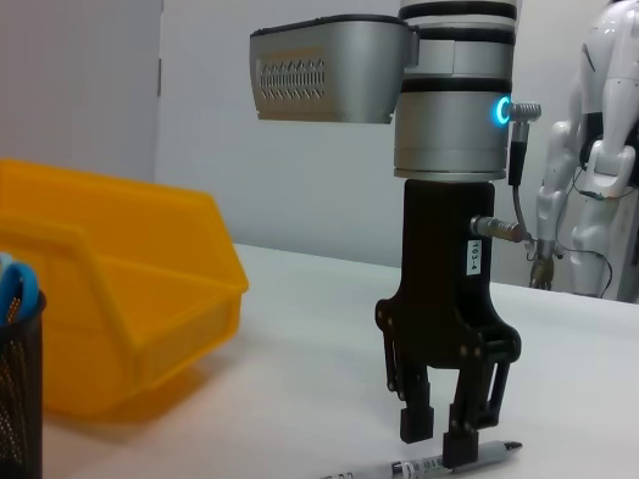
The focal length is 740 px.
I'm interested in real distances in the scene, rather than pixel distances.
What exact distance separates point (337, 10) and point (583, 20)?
1.717 meters

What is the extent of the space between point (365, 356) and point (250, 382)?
0.105 meters

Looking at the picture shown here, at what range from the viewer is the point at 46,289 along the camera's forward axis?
41.6 centimetres

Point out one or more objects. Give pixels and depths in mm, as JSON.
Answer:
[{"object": "yellow trash can", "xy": [93, 318], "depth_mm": 409}, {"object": "silver pen", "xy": [405, 472], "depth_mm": 400}]

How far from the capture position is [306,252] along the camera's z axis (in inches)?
35.07

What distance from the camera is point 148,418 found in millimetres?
449

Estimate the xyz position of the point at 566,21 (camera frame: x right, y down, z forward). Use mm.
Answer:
(760, -673, 2320)

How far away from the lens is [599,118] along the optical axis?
1.929 meters

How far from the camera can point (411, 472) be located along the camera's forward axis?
0.401 meters

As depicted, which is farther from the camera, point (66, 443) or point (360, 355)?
point (360, 355)

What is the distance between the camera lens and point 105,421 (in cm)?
44.2

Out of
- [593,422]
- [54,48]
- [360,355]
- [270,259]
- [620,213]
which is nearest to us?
[593,422]

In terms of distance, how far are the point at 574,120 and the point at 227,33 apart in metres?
1.529

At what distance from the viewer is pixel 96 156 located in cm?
77.5

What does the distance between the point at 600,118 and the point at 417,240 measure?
5.702 feet

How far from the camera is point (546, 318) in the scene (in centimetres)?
70.6

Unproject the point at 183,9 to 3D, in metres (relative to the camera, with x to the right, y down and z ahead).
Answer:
(-0.157, -0.266, 0.863)

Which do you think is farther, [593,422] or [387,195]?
[387,195]
